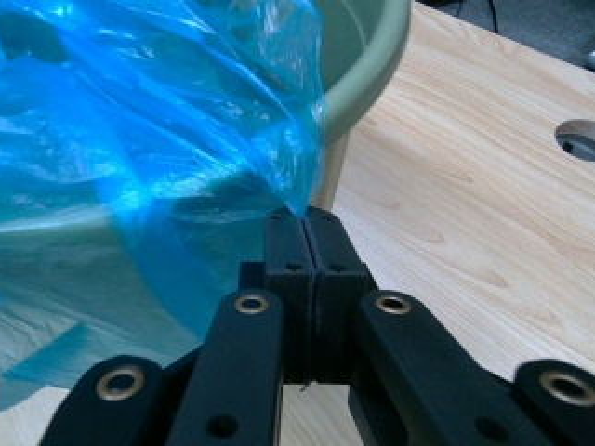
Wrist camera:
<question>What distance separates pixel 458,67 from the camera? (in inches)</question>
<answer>About 16.6 inches.</answer>
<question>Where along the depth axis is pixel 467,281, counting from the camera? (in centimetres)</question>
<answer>It's about 29.4 centimetres away.</answer>
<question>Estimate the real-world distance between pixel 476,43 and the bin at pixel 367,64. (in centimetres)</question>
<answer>Around 39.1 centimetres, point to point.</answer>
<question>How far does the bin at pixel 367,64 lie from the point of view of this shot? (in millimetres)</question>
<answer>About 119 millimetres.</answer>
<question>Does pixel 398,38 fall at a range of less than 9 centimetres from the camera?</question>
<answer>No.</answer>
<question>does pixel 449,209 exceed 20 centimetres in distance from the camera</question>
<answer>Yes.</answer>
